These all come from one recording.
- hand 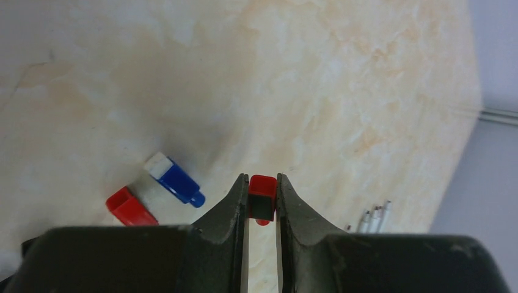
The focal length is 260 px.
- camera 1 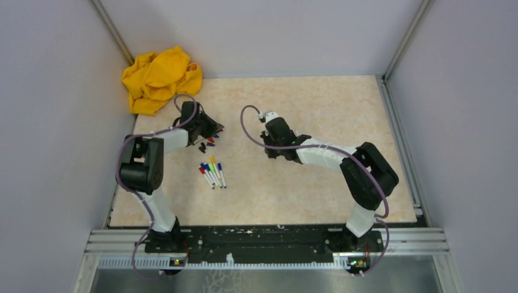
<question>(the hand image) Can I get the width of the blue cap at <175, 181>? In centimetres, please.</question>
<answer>1.3 centimetres</answer>
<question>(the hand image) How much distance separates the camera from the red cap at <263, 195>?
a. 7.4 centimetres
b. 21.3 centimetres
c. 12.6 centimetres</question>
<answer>c.</answer>
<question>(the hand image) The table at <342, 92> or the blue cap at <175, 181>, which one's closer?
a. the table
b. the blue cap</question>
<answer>b.</answer>
